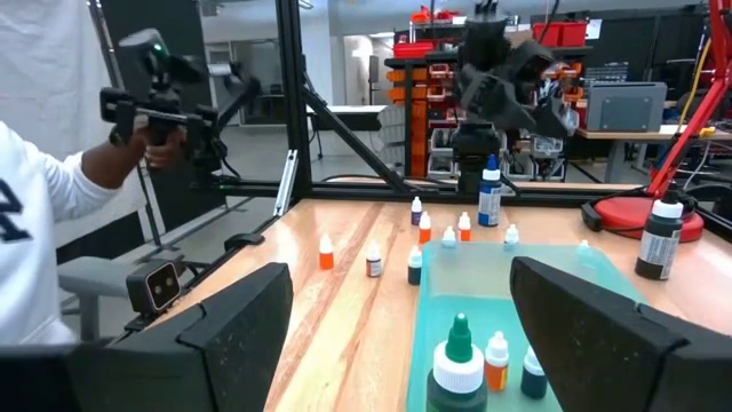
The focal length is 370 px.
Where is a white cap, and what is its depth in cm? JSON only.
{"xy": [496, 350], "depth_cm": 29.0}
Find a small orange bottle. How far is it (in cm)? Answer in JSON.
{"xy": [326, 245], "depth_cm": 50.1}
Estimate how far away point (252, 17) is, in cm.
412.2
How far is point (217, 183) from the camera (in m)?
0.87
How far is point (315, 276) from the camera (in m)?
0.49
